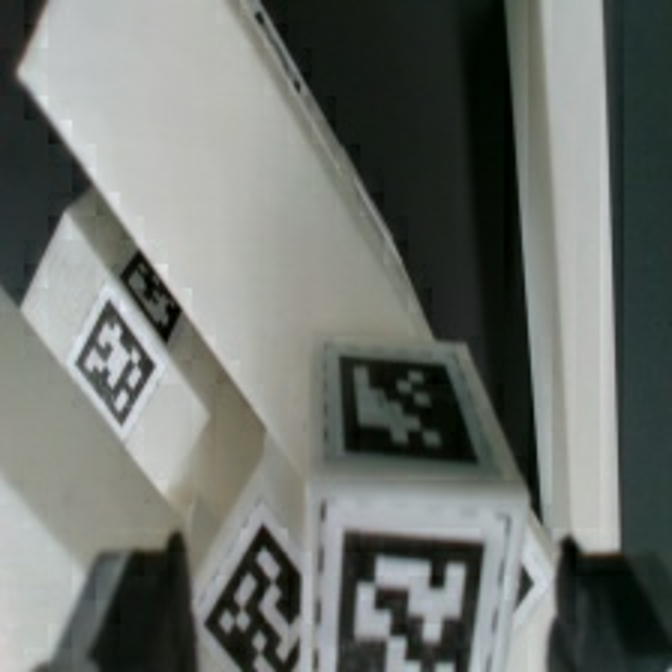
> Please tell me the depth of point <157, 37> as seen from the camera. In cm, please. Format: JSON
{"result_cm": 8.4}
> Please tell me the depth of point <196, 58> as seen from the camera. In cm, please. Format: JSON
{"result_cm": 8.5}
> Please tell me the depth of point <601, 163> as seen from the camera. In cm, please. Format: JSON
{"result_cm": 16.5}
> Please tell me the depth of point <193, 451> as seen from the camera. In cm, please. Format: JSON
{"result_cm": 17.4}
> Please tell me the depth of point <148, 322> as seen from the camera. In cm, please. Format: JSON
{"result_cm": 16.7}
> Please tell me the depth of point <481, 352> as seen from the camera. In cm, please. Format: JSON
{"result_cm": 21.0}
